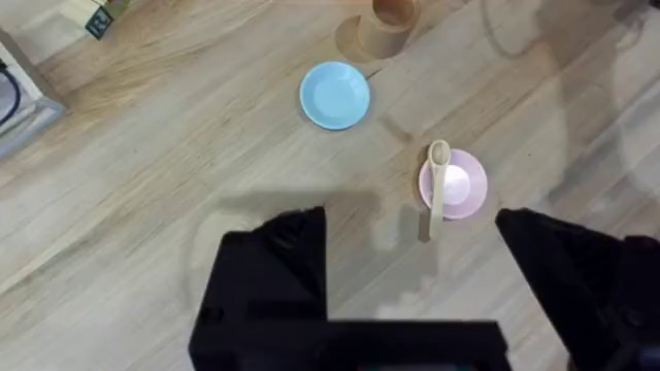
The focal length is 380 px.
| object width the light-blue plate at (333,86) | 0.078 m |
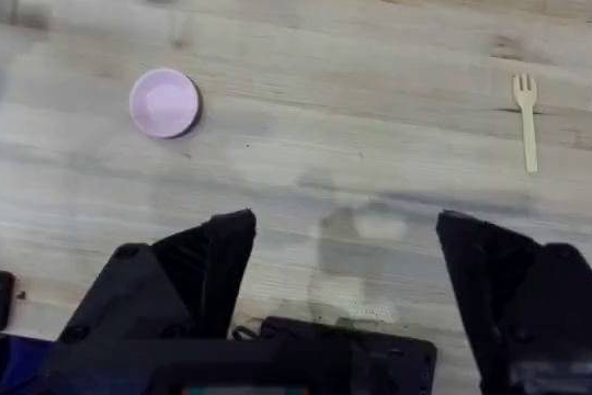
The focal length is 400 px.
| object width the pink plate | 0.081 m |
